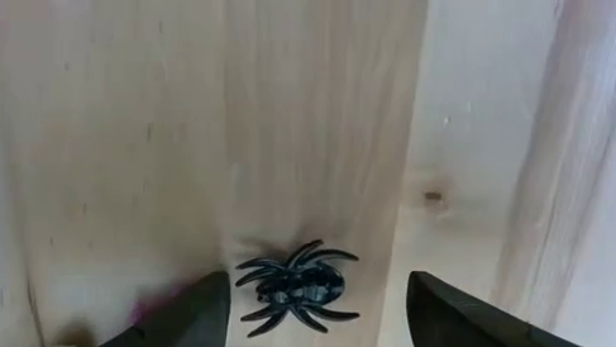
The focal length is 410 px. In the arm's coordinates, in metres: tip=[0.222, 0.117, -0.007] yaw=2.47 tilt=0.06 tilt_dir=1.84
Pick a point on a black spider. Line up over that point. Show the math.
Black spider: pixel (296, 290)
Where the gripper would land: (327, 291)
Gap right in the image ≈ -0.008 m
Gap up in the image ≈ 0.001 m
Image right, in the arm's axes = (cos(yaw), sin(yaw)) = (cos(2.47), sin(2.47)) = (-0.783, 0.622)
Image up, in the arm's axes = (-sin(yaw), cos(yaw)) = (-0.622, -0.783)
Move = gap right × image right + gap up × image up = -0.008 × (-0.783, 0.622) + 0.001 × (-0.622, -0.783) = (0.006, -0.006) m
Target = tip + move = (0.222, 0.117) + (0.006, -0.006) = (0.228, 0.111) m
Distance to move = √(0.006² + (-0.006)²) = 0.008 m
Lined up before the move (within 0.02 m)? 0.008 < 0.02, so yes
